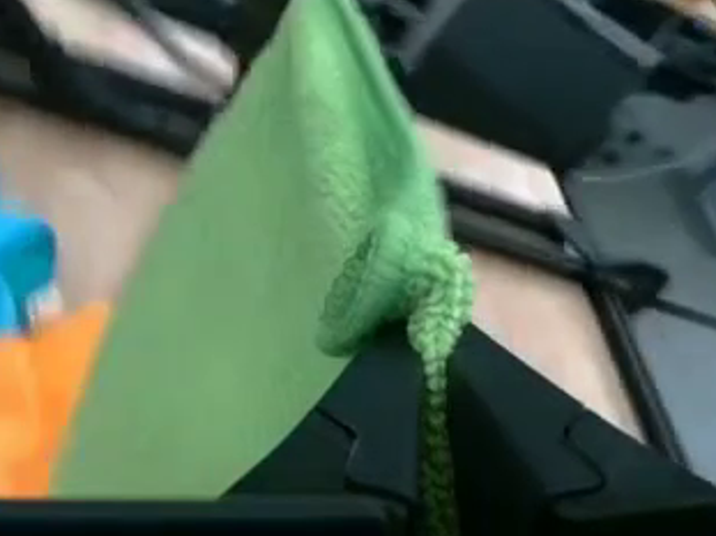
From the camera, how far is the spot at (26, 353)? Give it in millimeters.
about 370 mm
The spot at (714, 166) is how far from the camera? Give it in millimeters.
about 3056 mm
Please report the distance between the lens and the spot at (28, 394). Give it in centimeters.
about 36.0 cm
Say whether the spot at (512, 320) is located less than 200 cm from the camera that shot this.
yes
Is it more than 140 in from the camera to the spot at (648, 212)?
no
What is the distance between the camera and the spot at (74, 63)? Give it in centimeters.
about 53.1 cm
